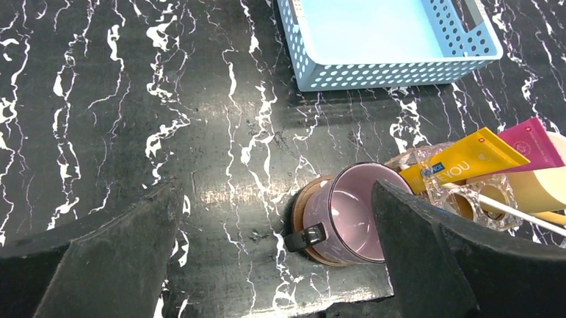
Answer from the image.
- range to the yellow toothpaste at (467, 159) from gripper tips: 210 mm
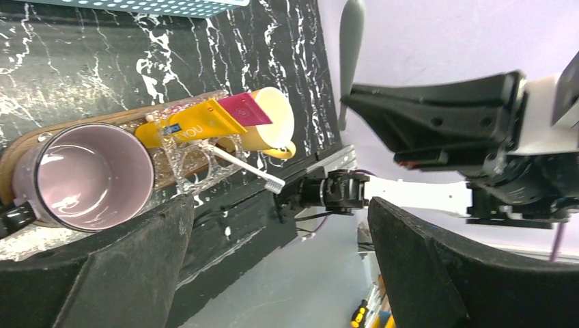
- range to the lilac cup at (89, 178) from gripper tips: 246 mm
